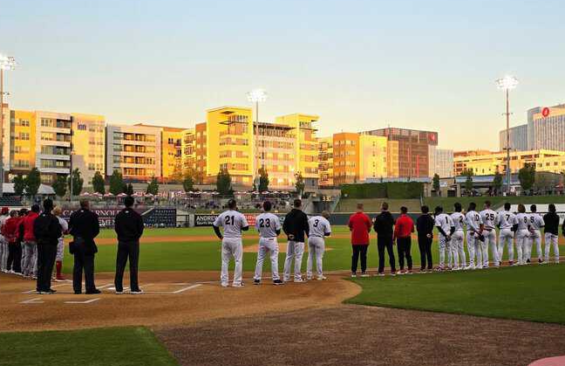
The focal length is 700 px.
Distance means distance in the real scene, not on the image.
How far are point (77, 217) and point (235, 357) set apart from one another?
815 centimetres

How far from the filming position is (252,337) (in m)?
10.9

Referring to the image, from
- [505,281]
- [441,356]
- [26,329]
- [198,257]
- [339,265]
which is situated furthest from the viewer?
[198,257]

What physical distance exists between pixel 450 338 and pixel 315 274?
9622 millimetres

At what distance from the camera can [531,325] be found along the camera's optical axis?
1141 cm

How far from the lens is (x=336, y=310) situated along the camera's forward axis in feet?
44.4

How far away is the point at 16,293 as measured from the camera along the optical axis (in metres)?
17.4

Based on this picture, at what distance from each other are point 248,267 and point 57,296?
970cm

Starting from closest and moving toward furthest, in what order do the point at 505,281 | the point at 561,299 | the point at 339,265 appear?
the point at 561,299, the point at 505,281, the point at 339,265

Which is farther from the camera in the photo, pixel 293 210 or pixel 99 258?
pixel 99 258

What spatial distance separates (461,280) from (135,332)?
400 inches

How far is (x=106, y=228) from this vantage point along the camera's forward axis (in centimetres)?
6274

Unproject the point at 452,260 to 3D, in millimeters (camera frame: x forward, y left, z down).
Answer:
(22670, -5533, 2511)

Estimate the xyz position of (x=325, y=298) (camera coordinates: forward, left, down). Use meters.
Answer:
(15.46, -0.96, 2.49)

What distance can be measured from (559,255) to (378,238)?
40.1ft

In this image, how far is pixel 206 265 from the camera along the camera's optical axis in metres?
25.8

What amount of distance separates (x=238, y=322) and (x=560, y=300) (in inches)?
261

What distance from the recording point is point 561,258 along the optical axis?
26905mm

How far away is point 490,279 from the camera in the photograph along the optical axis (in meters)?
19.0

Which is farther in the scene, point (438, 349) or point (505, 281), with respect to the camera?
point (505, 281)

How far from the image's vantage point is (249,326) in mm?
11897

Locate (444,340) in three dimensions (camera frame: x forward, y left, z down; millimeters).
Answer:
(10356, -2380, 2295)

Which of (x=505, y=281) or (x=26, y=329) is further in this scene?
(x=505, y=281)
